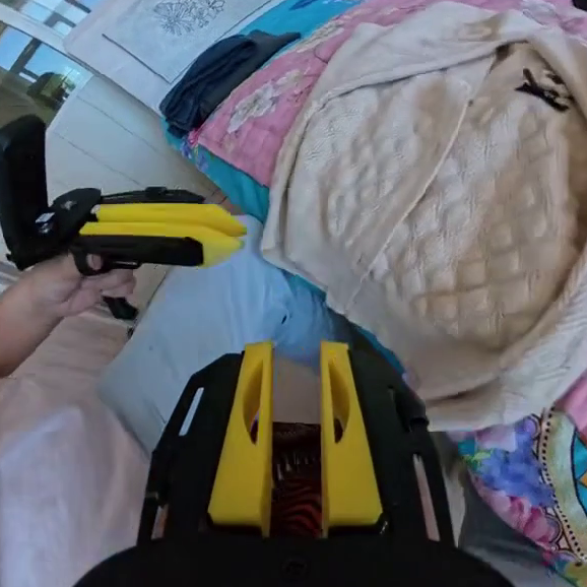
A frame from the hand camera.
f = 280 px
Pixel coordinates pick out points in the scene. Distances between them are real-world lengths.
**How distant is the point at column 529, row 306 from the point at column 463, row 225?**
10.0cm.

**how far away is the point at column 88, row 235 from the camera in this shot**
16.1cm.

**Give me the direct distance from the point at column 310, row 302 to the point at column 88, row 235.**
41.5cm.

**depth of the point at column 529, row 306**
19.3cm.

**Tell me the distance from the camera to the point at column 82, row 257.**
16.5cm.

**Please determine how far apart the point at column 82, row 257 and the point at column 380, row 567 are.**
22.0cm.

